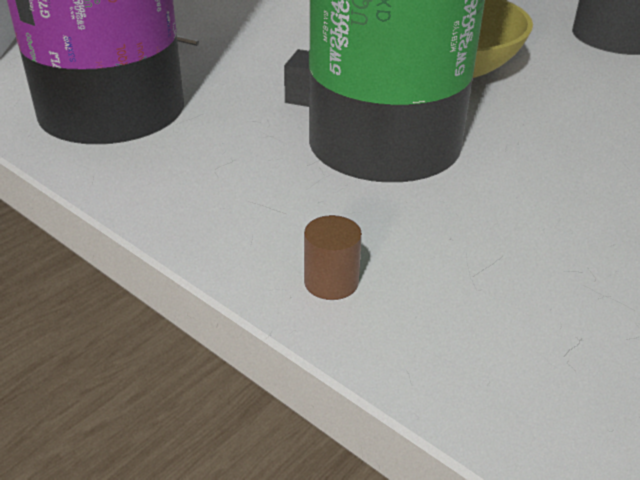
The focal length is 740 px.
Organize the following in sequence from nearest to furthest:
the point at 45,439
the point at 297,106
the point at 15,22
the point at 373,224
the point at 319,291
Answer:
1. the point at 319,291
2. the point at 373,224
3. the point at 15,22
4. the point at 297,106
5. the point at 45,439

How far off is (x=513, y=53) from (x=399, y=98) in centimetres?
12.2

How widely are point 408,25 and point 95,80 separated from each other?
0.15 meters

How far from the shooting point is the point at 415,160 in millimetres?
335

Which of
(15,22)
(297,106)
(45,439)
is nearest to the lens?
(15,22)

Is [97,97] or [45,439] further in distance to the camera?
[45,439]

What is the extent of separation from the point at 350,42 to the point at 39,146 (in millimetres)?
163

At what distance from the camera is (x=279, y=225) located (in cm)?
31.4

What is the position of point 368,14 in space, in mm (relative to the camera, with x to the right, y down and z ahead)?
(19, -89, 294)

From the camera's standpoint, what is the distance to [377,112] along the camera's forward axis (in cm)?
31.9

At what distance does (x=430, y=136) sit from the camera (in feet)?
1.08

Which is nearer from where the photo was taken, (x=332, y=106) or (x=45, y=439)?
(x=332, y=106)

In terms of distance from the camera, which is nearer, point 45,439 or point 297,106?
point 297,106

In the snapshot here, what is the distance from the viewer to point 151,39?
0.35 m

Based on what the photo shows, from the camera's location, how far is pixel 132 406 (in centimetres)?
118.9

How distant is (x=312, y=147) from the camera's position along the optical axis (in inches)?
14.15

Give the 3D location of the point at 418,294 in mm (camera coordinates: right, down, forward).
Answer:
(37, 21, 281)

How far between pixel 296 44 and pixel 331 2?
16.1cm

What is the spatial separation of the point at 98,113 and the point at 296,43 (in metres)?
0.15

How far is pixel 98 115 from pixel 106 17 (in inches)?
1.91

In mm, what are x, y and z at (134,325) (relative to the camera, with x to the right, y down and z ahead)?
(-333, 153, 1332)

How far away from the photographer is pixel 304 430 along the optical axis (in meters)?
1.16

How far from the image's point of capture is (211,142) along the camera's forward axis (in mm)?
367
